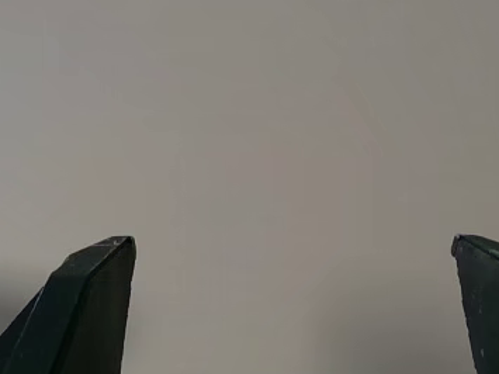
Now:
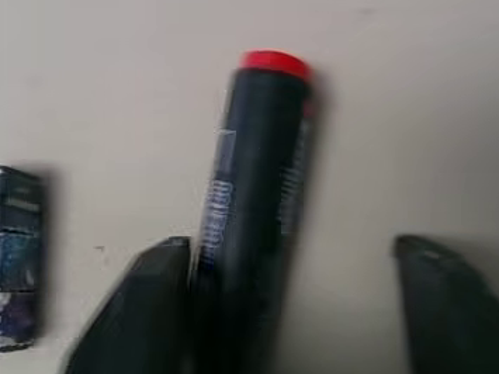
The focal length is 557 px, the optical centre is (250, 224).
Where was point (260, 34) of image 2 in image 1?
[390, 373]
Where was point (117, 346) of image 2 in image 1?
on the gripper
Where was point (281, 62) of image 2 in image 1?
out of view
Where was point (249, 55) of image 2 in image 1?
out of view
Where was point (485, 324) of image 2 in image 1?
on the gripper
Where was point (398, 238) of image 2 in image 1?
on the gripper
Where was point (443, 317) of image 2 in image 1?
on the gripper
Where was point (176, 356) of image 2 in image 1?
on the gripper
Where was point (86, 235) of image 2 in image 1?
out of view
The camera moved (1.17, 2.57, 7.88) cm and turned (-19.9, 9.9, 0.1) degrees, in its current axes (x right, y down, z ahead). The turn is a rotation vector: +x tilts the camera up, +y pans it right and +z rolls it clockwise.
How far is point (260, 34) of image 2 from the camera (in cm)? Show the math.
In image 1: (390, 373)
Lens distortion: small
With the camera's turn undone = (390, 373) rotated by (19.9, -9.9, -0.1) degrees = (288, 174)
Disparity in y = 174 - 34 = 140 px
Pixels from centre = 174 - 224 = -50 px
Depth = (focal length × move down - pixels from centre × move ahead) / disparity = (557 × 2.57 - (-50) × 7.88) / 140 = (1431.49 - (-394)) / 140 = 1825.49 / 140 = 13.0 cm
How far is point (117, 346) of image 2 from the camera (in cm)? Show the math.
In image 1: it moves with the camera, so can't triangulate
Estimated depth ≈ 8.3 cm
